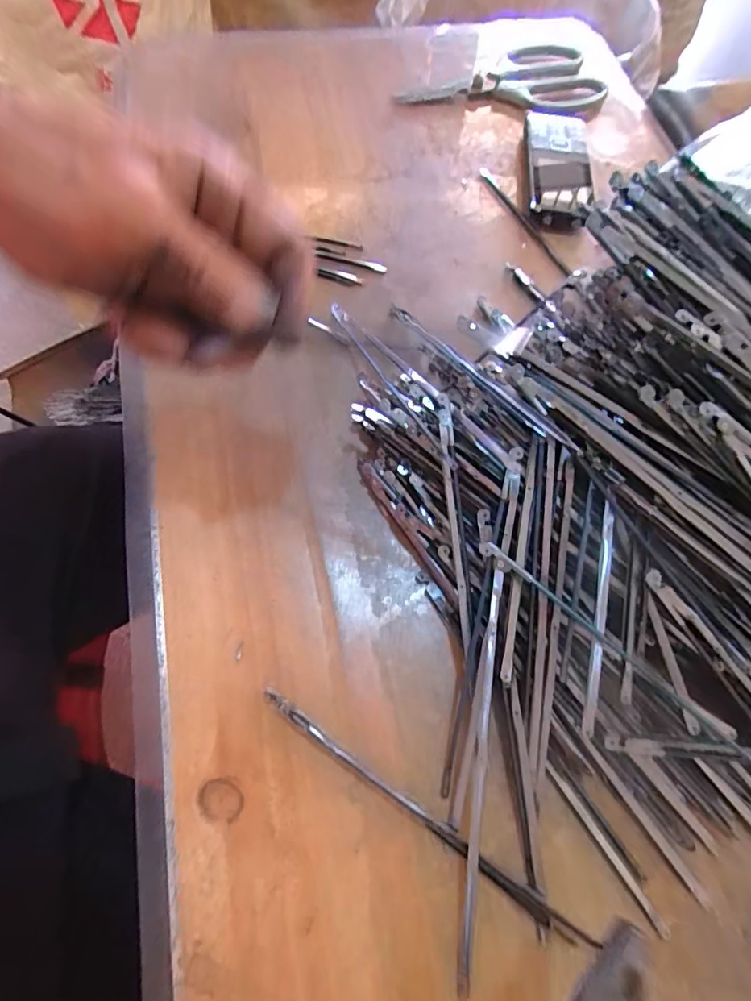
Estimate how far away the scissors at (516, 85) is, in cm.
44.3
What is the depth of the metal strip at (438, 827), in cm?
22.2
